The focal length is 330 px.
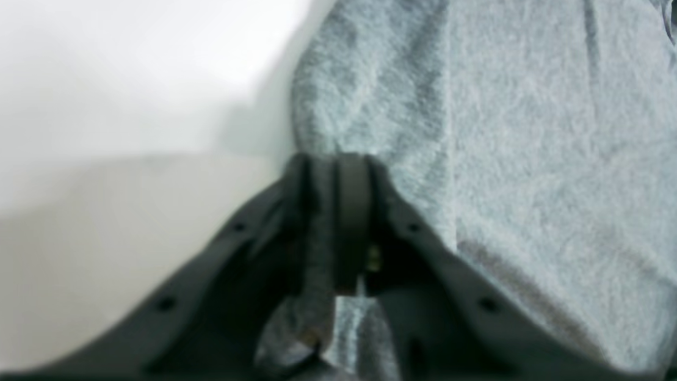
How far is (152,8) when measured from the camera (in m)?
0.10

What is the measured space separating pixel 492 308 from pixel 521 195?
0.13 meters

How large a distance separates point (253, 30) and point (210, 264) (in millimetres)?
79

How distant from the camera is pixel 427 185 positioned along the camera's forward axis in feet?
0.45

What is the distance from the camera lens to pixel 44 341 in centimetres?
8.7

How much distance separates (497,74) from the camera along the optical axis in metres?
0.16

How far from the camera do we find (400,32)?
0.442 ft

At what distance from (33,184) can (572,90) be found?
24.1 centimetres

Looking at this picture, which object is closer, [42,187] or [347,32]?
[42,187]

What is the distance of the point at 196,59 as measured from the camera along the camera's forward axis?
0.10m

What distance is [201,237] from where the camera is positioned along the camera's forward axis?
10.5 cm

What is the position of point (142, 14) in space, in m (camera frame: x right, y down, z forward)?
(-0.057, -0.051, 0.095)

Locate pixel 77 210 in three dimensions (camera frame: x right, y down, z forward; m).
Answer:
(-0.072, 0.006, 0.090)

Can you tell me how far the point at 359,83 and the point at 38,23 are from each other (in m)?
0.10

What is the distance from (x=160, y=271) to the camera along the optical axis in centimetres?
10.0

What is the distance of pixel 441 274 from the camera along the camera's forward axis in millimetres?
69

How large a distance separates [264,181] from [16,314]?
2.97 inches

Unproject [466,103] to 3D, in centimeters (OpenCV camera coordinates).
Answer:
(6.0, -4.1, 15.7)

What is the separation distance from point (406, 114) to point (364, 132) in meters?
0.02
